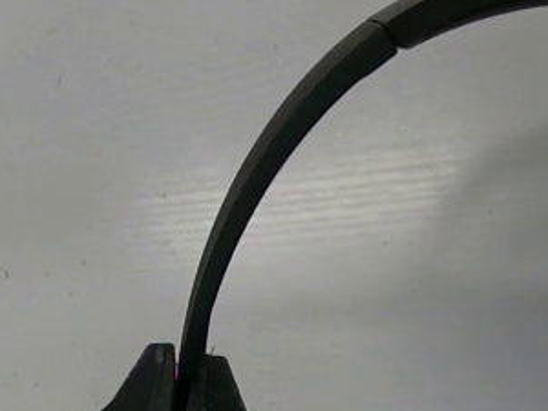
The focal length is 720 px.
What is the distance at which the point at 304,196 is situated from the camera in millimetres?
339

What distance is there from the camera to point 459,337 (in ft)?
1.043

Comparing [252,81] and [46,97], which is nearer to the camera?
[252,81]

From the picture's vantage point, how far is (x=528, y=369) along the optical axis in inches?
12.16

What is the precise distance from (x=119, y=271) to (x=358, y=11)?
0.171m

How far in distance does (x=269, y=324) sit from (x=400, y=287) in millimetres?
65

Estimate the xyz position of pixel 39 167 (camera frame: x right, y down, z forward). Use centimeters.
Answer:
(-12.7, -2.1, 38.3)

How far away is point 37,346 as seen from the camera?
383mm

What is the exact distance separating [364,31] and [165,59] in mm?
260

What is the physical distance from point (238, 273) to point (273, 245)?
2.2 centimetres

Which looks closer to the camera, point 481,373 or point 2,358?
point 481,373

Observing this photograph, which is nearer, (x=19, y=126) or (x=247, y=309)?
(x=247, y=309)

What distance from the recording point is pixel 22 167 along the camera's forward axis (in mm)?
386

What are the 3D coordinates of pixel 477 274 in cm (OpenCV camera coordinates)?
(8.8, 3.1, 31.6)

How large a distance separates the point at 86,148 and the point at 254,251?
0.348ft

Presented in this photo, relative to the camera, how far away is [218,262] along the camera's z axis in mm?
124

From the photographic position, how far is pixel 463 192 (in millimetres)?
319

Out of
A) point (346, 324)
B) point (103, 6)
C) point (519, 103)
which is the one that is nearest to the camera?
point (519, 103)

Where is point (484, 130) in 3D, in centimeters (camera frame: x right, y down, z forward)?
(8.9, -3.1, 31.7)

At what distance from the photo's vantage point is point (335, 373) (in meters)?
0.334

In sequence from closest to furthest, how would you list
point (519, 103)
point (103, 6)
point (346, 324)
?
point (519, 103) < point (346, 324) < point (103, 6)

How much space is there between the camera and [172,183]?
0.360m

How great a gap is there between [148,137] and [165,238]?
51 millimetres
